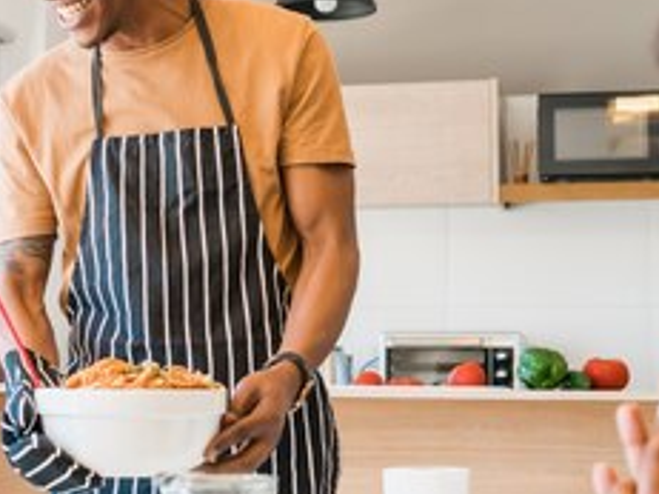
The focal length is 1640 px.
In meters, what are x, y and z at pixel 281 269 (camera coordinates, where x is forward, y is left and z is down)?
(2.09, 0.06, 0.03)

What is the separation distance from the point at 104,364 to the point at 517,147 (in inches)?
193

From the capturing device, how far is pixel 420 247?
651 cm

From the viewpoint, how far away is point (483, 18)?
665 cm

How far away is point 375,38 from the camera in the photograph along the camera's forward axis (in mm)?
6660

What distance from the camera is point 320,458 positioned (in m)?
2.04

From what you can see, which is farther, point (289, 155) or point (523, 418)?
point (523, 418)

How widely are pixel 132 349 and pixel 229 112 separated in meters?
0.32

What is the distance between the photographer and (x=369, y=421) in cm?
383

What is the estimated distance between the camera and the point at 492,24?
261 inches

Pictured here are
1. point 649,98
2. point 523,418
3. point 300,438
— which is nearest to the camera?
point 300,438

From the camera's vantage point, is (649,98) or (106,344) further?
(649,98)

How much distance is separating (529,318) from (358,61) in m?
1.22

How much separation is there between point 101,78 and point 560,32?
4.68m

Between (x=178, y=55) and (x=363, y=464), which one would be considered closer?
(x=178, y=55)

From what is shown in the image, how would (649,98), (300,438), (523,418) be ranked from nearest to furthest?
(300,438) < (523,418) < (649,98)

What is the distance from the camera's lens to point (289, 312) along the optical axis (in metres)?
2.05

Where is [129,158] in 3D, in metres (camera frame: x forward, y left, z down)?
(2.05, 0.25, -0.11)

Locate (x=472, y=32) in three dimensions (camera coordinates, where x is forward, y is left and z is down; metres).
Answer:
(6.64, -0.56, -0.85)

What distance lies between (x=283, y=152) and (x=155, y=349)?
0.96 ft

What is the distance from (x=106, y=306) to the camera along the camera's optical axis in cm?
206

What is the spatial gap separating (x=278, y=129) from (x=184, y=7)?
0.21m

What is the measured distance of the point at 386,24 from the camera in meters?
6.67
